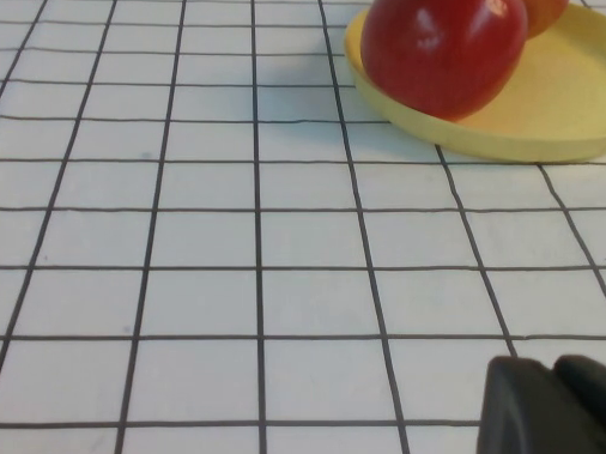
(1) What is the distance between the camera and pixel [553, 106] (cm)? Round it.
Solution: 41 centimeters
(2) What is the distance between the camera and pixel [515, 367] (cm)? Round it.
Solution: 11 centimeters
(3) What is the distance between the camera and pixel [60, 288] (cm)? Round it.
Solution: 30 centimeters
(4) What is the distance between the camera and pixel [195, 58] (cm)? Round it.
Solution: 46 centimeters
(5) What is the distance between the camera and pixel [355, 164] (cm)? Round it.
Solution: 37 centimeters
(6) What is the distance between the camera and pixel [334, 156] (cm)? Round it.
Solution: 38 centimeters
